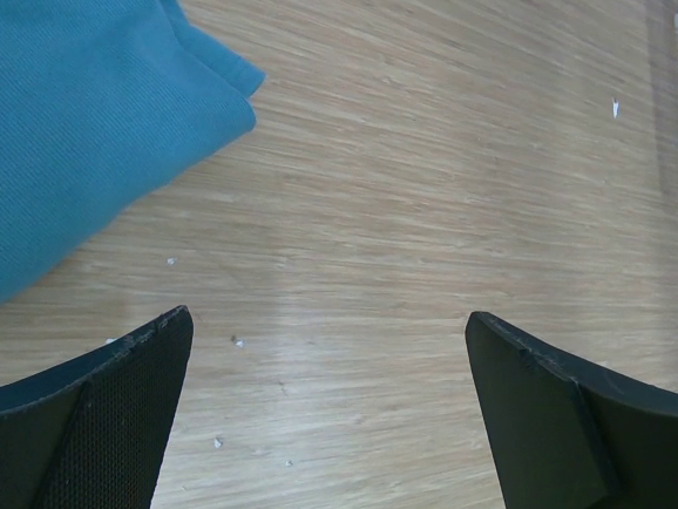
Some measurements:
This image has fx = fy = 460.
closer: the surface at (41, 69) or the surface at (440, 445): the surface at (41, 69)
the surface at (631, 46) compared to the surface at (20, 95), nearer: the surface at (20, 95)
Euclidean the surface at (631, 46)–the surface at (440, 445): 19.2 inches
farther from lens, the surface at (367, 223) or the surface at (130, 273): the surface at (367, 223)
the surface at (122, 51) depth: 8.3 inches
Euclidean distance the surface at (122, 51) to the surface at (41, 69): 1.3 inches
